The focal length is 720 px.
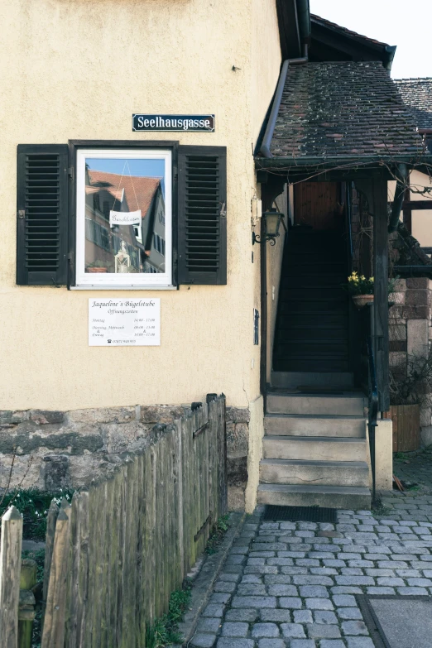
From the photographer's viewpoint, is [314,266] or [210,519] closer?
[210,519]

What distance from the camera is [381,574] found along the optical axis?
5406 millimetres

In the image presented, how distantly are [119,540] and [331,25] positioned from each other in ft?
35.1

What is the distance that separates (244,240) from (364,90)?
3856 millimetres

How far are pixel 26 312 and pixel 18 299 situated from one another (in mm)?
152

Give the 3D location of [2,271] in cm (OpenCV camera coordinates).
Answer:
(-210, -52, 705)

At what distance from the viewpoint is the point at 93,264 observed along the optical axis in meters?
7.10

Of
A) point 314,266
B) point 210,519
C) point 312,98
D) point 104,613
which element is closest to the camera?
point 104,613

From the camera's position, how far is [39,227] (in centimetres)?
700

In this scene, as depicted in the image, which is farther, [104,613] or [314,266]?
[314,266]

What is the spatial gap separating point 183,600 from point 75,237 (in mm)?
3781

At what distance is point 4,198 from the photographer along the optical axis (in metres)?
7.07

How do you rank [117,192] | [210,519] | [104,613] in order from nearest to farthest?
1. [104,613]
2. [210,519]
3. [117,192]

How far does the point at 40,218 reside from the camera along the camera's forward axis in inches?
276

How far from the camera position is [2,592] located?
2.43 m

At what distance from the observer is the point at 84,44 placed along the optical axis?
7.10m

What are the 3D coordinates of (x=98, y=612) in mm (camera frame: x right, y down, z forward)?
(-510, 1258, 3135)

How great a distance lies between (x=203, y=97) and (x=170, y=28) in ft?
2.49

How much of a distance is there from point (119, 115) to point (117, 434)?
3.12 m

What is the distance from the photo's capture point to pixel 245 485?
22.7 ft

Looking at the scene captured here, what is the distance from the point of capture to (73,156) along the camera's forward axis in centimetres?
701

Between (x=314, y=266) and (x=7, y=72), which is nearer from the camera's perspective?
(x=7, y=72)

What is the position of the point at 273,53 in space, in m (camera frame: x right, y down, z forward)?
(0.77, -3.65, 9.70)
